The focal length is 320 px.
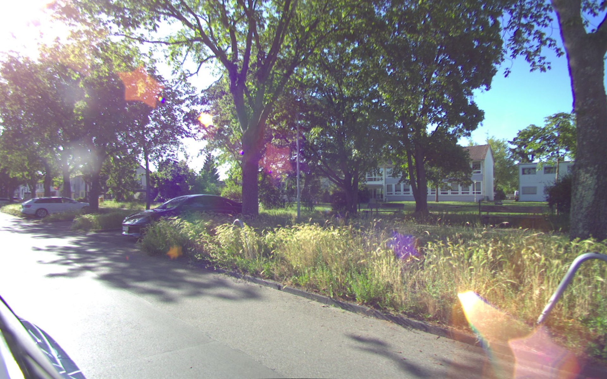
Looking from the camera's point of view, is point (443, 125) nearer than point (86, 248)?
No

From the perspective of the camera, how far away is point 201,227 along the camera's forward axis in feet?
25.2

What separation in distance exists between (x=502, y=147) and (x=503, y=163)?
139 inches

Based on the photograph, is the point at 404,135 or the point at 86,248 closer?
the point at 86,248

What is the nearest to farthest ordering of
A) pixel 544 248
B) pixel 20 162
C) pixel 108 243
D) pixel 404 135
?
pixel 544 248 < pixel 108 243 < pixel 404 135 < pixel 20 162

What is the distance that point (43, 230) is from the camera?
1472cm

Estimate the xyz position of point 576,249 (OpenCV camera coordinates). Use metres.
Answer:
(4.11, 0.88, 4.67)

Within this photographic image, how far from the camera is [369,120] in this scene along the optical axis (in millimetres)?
13418

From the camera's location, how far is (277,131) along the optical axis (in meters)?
17.7

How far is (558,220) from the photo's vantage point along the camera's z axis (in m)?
11.1

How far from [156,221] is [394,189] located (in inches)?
2407

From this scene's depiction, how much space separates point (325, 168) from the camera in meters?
19.8

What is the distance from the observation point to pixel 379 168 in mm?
18797

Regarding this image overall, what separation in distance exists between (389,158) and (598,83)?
15.3m

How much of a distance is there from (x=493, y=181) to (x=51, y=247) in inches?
2769

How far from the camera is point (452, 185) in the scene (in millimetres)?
58889

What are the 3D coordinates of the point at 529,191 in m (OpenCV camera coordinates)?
(38.96, 0.47, 53.27)

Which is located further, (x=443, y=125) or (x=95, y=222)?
(x=443, y=125)

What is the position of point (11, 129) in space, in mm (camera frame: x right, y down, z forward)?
(-26064, -5180, 28577)

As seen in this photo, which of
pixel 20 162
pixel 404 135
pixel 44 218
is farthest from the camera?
pixel 20 162

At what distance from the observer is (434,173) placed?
17504 mm

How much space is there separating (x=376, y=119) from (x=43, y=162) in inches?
1385

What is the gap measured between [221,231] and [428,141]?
11.0 metres
